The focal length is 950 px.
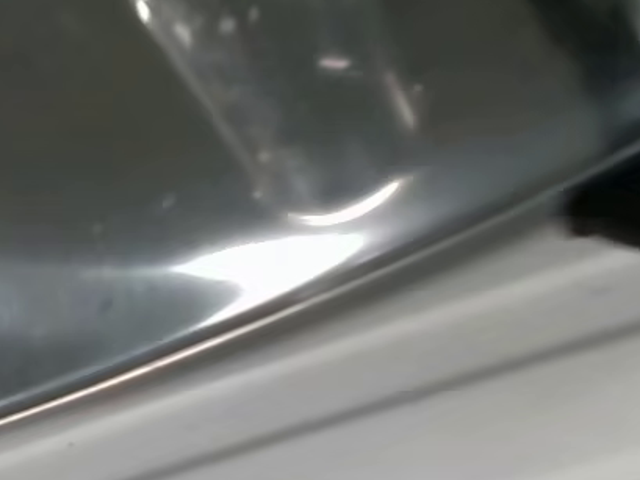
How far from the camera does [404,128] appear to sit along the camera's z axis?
6.80 inches

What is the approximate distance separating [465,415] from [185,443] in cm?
5.0

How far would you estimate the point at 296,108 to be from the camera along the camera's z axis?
7.29 inches

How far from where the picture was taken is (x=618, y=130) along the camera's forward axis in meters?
0.155

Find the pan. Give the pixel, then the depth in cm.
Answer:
[0,233], 20.0 cm

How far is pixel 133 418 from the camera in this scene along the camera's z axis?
174 mm

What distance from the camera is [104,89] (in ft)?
0.687

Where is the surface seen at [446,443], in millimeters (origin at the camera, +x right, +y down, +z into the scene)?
(20, 33, 152)

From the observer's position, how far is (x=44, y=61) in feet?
0.726

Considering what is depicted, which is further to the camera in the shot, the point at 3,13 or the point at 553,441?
the point at 3,13

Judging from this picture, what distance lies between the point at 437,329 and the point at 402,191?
25 millimetres

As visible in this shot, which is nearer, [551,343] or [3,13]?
[551,343]

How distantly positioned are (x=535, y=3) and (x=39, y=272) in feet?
0.354

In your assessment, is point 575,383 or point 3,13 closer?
point 575,383

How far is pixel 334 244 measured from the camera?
166mm

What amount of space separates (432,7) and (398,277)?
0.054m

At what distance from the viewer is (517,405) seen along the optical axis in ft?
0.492

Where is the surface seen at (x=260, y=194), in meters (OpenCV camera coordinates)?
(-0.011, -0.008, 0.179)
